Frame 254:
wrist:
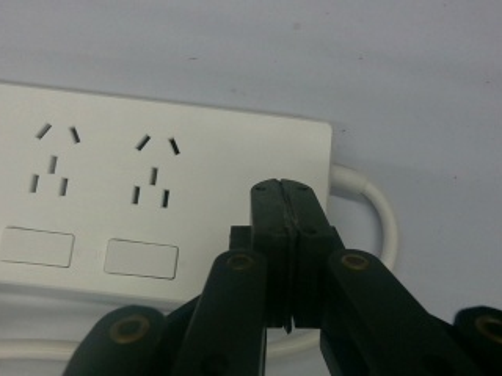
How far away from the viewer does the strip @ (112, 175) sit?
Somewhere near 14.5 centimeters.
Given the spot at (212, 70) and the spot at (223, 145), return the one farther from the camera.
I'd go with the spot at (212, 70).
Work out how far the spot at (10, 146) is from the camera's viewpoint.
I'd say 14.4 centimeters.
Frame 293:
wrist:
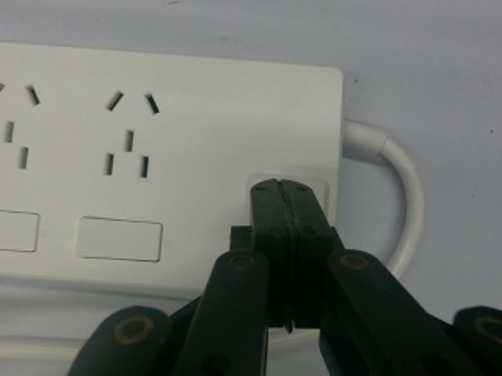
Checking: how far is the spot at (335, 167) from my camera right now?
12.1 centimeters.
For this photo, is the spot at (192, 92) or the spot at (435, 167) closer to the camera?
The spot at (192, 92), it seems.
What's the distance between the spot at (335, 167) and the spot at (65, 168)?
9.6 centimeters or so.
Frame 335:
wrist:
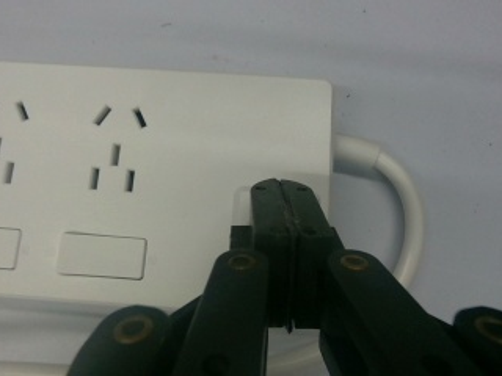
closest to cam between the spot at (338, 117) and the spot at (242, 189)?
The spot at (242, 189) is nearer.
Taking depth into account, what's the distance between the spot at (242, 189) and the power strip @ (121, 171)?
Around 4.3 centimeters.
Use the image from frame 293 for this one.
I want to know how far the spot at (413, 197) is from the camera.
Estimated at 13.7 centimeters.
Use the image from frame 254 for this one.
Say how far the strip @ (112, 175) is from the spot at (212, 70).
Somewhere around 7.7 centimeters.
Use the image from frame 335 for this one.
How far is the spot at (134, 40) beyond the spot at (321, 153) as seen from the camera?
Something like 3.4 centimeters.
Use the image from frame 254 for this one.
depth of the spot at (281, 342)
Roughly 14.8 centimeters from the viewpoint.
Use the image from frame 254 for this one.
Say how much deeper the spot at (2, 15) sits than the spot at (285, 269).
I'd say 9.8 centimeters.
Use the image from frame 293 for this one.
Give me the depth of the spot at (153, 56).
Roughly 12.4 centimeters.
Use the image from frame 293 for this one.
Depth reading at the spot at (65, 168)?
Roughly 12.0 centimeters from the viewpoint.
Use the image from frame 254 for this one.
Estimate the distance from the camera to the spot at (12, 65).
Depth: 17.4 centimeters.
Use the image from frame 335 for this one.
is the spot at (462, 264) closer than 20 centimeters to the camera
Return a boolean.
True
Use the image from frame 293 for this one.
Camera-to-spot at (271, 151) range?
I'd estimate 12.2 centimeters.
